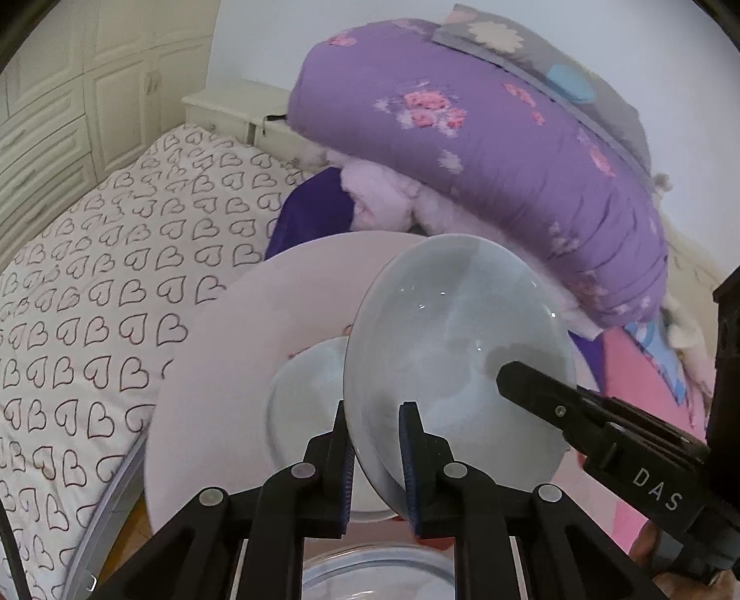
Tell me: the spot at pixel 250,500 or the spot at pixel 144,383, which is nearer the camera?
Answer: The spot at pixel 250,500
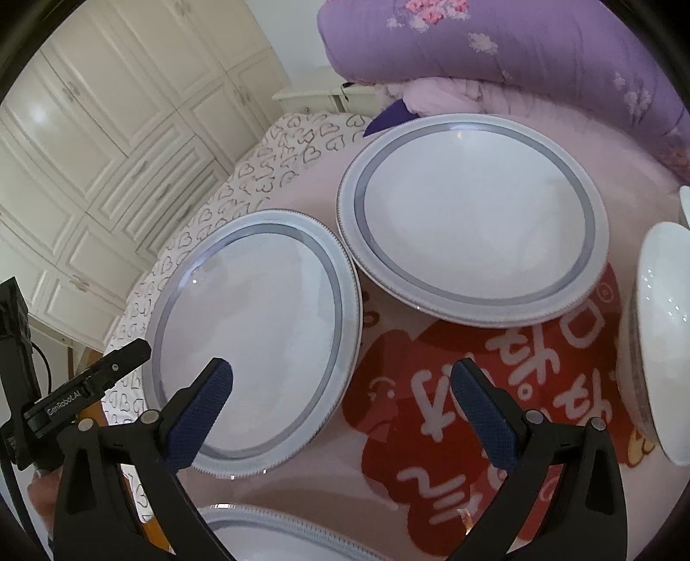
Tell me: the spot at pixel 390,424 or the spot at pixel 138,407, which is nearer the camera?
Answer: The spot at pixel 390,424
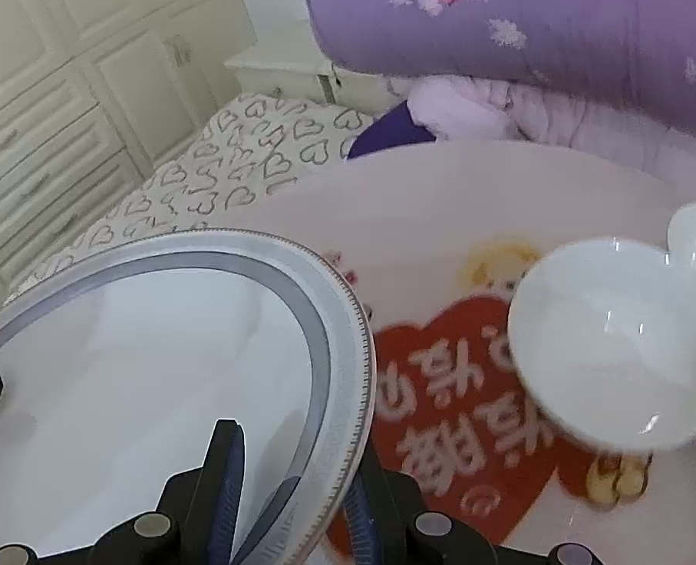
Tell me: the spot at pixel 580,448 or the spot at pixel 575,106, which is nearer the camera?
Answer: The spot at pixel 580,448
